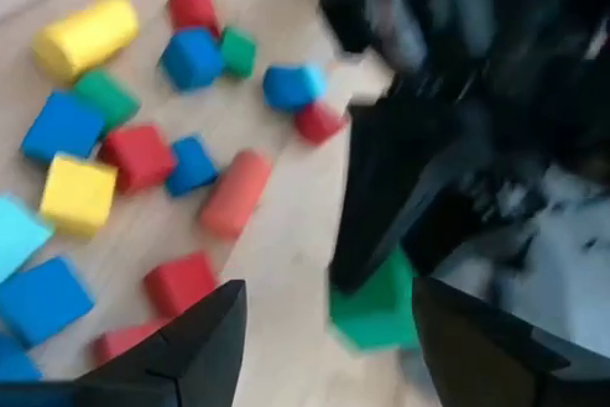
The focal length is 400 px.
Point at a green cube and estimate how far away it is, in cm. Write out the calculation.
Position in the image: (100, 90)
Endpoints: (89, 72), (124, 121)
Size in pixels = √((124 − 89)² + (121 − 72)²) = 60 px
Real size ≈ 3.3 cm
Depth = focal length × real size ÷ size in pixels = 400 × 3.3 ÷ 60 = 22.0 cm
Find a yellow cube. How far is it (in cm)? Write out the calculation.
Position in the image: (81, 179)
Endpoints: (69, 231), (86, 161)
Size in pixels = √((86 − 69)² + (231 − 161)²) = 72 px
Real size ≈ 3.6 cm
Depth = focal length × real size ÷ size in pixels = 400 × 3.6 ÷ 72 = 20.0 cm
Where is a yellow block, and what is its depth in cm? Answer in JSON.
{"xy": [76, 43], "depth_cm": 22.5}
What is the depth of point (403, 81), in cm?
15.1
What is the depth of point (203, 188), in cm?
27.7
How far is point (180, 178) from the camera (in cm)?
25.3
